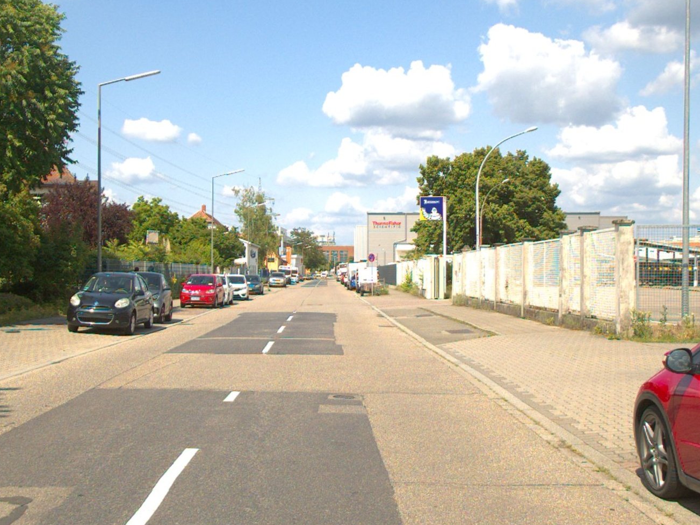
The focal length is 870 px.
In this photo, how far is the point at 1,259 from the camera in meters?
26.7

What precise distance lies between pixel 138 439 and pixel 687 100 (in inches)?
591

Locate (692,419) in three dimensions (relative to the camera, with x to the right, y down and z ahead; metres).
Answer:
(2.21, 0.97, 5.69)

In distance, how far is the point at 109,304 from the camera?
70.9 feet

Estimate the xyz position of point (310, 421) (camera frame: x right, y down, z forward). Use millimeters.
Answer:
(-416, 1573, 8990)

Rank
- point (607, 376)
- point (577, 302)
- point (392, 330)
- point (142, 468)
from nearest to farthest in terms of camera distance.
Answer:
point (142, 468) → point (607, 376) → point (577, 302) → point (392, 330)

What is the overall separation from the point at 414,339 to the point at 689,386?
49.8 feet

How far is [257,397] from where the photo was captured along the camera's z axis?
1068cm

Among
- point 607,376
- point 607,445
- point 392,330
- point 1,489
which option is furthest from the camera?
point 392,330

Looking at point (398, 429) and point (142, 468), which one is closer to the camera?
point (142, 468)

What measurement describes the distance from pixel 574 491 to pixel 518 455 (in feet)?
3.94

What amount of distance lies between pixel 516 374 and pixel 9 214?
19349 mm

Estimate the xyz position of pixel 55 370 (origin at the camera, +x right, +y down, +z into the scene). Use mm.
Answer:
(-4644, 1620, 13511)

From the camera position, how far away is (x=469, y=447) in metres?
7.77

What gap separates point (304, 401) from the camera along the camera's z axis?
34.0ft

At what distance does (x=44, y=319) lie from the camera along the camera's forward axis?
2567 centimetres

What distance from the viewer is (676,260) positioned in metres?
18.2

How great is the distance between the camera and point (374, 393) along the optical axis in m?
11.2

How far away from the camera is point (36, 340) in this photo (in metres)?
19.2

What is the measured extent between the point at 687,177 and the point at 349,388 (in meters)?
10.7

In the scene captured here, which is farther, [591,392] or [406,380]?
[406,380]

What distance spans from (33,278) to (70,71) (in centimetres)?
821

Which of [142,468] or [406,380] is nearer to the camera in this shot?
[142,468]
